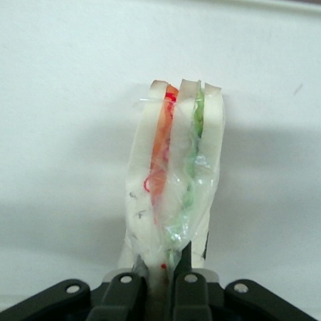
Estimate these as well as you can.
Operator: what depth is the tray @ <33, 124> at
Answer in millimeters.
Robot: 228 millimeters.
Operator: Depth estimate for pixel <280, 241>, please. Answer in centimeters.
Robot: 24 centimeters.
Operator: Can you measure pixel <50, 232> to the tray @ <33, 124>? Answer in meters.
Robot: 0.09 meters.
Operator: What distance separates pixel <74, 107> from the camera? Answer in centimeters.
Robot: 22 centimeters.
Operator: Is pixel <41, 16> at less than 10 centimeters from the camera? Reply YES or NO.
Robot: NO.
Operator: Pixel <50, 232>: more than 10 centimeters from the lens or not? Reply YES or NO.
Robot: YES.
